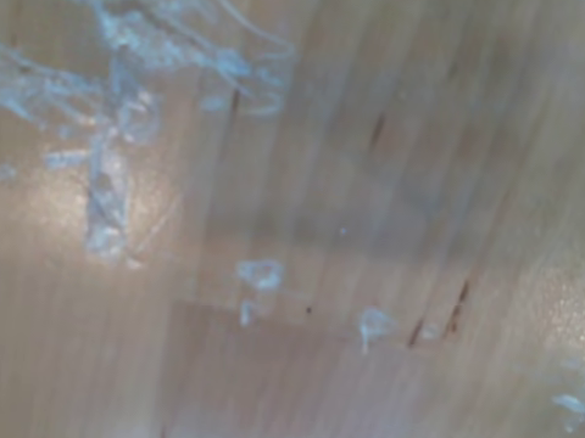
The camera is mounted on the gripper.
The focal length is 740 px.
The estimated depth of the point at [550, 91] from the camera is 11 centimeters.
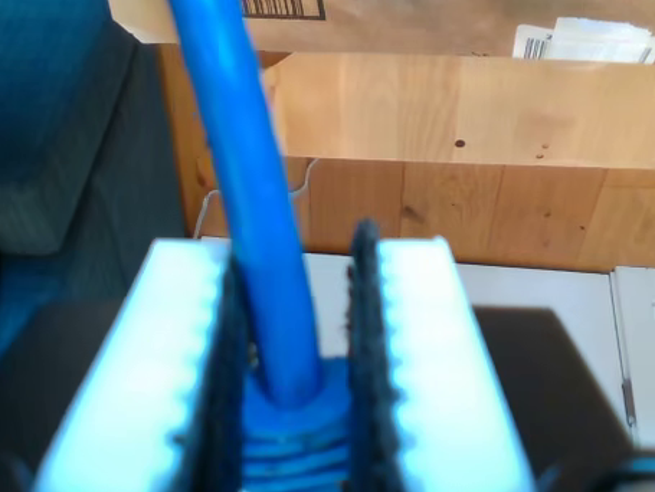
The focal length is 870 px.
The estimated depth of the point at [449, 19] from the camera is 48 centimeters.
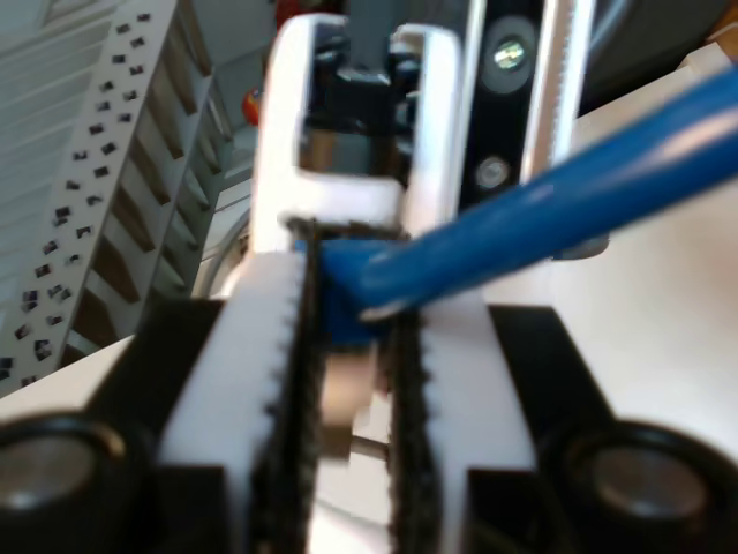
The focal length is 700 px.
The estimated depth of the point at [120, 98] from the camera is 331 centimeters.
